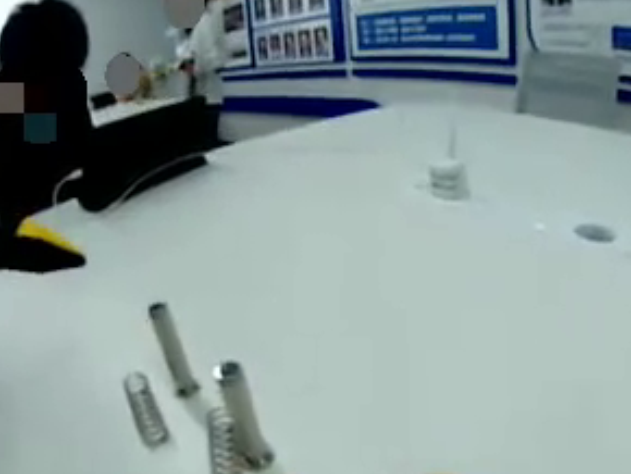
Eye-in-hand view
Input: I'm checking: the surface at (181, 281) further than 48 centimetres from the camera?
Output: no
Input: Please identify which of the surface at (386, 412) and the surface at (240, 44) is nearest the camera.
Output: surface at (386, 412)
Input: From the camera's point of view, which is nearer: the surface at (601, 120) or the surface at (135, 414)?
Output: surface at (135, 414)
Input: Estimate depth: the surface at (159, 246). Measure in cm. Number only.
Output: 46.1
